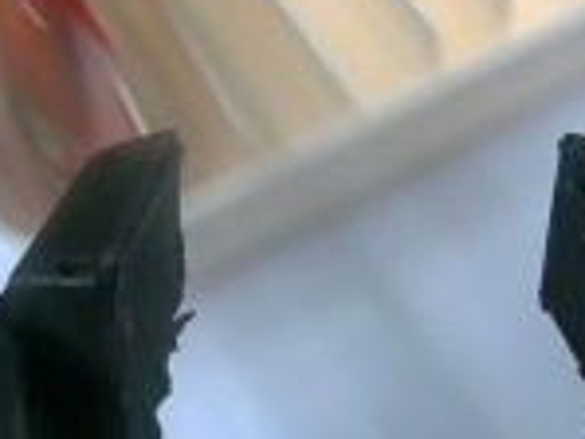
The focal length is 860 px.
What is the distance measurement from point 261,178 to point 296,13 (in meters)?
0.09

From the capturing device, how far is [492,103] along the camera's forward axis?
24.0 cm

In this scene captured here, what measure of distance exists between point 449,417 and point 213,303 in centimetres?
7.0

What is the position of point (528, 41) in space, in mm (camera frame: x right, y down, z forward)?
(60, -46, 216)

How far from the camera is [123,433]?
0.08 metres

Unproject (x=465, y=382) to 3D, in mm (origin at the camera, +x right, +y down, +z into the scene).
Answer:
(44, 41, 222)

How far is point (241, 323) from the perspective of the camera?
23.5 cm

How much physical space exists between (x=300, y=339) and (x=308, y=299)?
0.46 inches

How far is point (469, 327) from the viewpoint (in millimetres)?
230

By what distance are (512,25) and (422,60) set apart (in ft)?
0.09

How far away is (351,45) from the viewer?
0.879ft

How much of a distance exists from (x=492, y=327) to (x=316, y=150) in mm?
71

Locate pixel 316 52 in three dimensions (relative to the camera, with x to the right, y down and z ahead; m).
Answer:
(0.007, -0.052, 0.261)

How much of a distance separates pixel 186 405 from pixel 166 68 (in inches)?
4.20

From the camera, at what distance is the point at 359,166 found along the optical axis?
228 mm

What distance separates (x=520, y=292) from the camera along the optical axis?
0.23 metres

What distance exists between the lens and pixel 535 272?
0.24m

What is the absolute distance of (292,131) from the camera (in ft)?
0.85
